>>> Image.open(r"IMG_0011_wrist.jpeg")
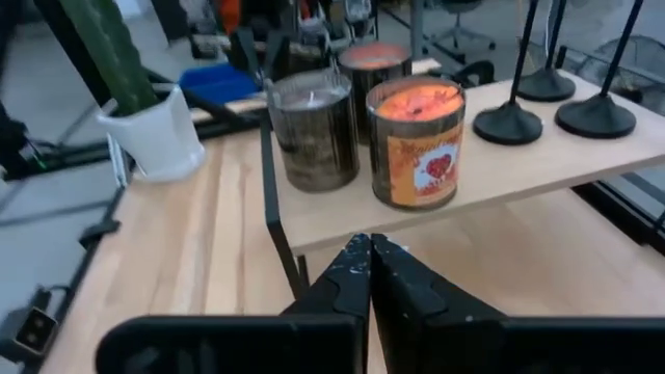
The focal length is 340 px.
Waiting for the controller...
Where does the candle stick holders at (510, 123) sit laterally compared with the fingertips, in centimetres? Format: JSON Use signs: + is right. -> {"right_cm": 17.0}
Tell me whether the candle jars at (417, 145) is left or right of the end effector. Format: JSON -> {"answer": "right"}
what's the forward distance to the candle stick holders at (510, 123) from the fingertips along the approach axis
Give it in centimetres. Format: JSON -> {"answer_cm": 24.9}
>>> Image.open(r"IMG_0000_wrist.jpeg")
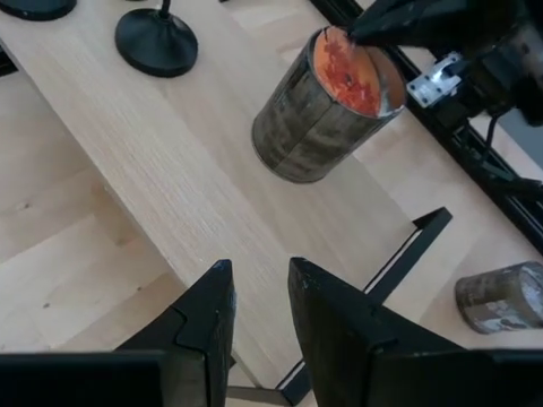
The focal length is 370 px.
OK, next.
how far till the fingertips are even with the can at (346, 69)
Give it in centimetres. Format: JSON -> {"answer_cm": 15.0}
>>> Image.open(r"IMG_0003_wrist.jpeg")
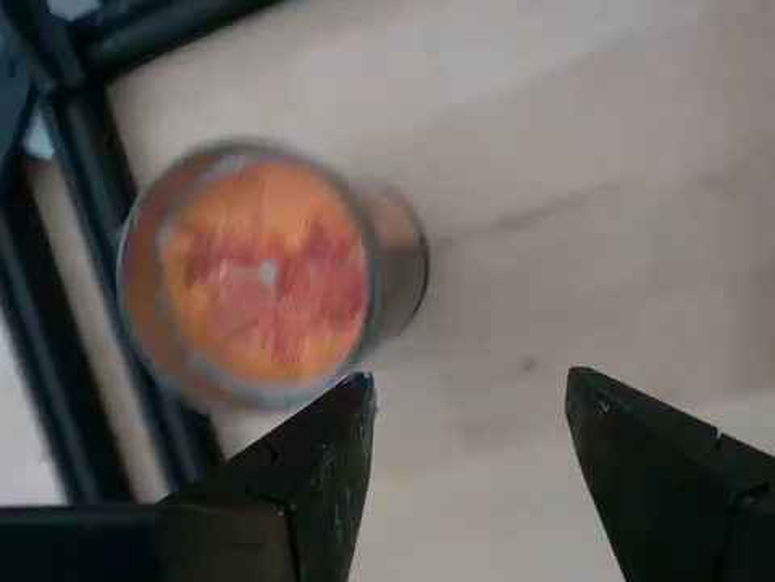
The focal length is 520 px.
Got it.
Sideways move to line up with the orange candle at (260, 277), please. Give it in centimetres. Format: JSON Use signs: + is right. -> {"right_cm": -5.1}
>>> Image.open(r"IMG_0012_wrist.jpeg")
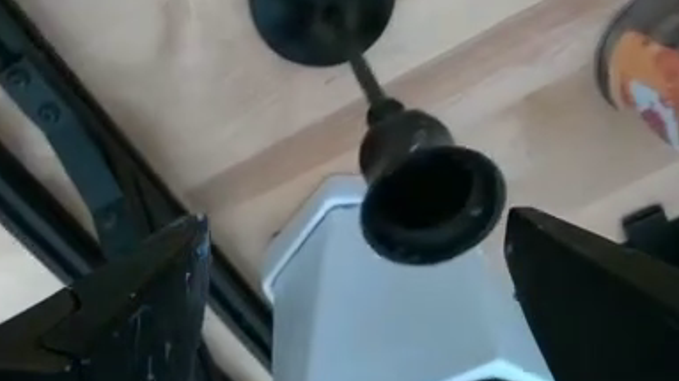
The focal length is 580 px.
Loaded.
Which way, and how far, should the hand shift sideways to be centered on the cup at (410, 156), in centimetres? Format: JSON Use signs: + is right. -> {"right_cm": 1.5}
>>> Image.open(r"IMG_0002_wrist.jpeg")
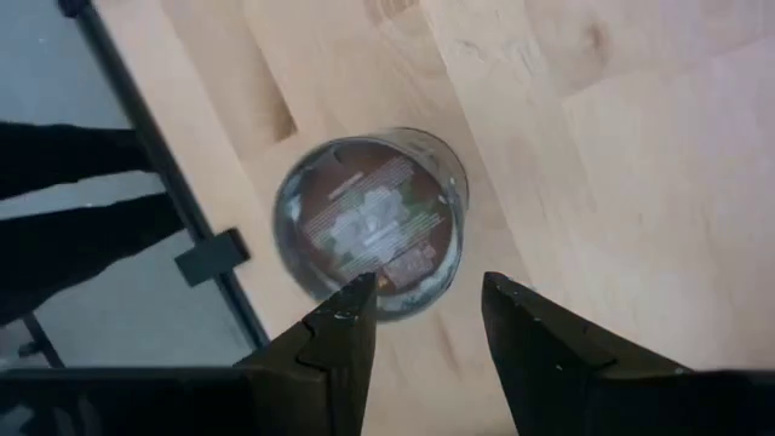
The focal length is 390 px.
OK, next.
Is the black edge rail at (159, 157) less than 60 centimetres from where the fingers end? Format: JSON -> {"answer": true}
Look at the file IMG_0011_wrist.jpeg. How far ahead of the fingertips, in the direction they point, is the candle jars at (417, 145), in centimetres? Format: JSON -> {"answer_cm": 14.7}
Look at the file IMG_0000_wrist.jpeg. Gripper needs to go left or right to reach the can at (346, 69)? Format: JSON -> {"answer": "right"}
